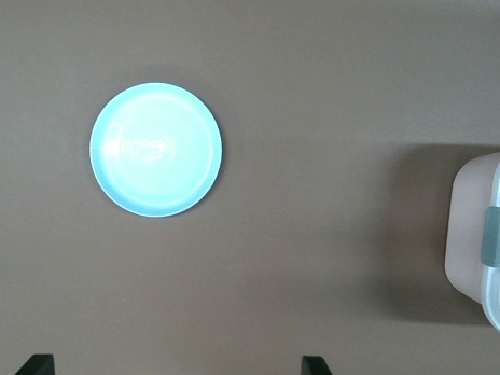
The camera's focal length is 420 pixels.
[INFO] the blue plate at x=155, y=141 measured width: 185 millimetres
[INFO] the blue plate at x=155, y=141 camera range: 591 millimetres
